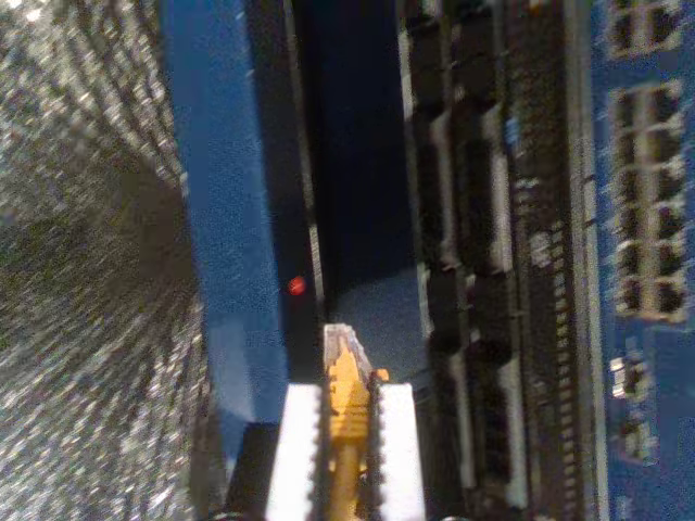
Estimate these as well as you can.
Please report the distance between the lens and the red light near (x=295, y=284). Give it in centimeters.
about 43.2 cm
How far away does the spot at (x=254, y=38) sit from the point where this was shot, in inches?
about 15.9 in
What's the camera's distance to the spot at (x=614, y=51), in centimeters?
about 25.0 cm
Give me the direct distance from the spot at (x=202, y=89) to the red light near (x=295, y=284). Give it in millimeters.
about 134 mm
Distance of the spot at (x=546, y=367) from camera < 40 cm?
yes
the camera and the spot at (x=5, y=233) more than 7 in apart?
yes
